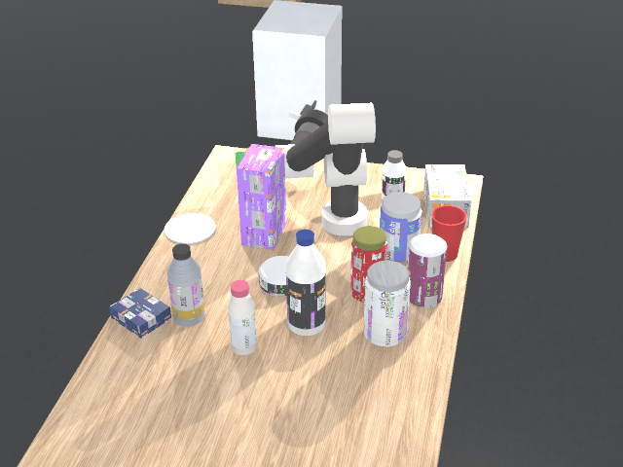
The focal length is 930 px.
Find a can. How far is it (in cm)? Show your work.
Location: (426, 269)
Opposite edges: (423, 306), (428, 234)
Apparent size = √((428 - 423)² + (306 - 234)²) = 72 px
Physical size ≈ 13.1 cm
Depth = focal length · physical size / apparent size = 930 · 13.1 / 72 = 169.2 cm
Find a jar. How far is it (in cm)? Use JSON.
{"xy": [365, 257], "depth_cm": 160.9}
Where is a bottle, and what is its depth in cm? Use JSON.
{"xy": [393, 173], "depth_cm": 189.0}
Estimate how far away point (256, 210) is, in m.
1.761
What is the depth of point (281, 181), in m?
1.793
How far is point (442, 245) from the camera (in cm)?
161.1
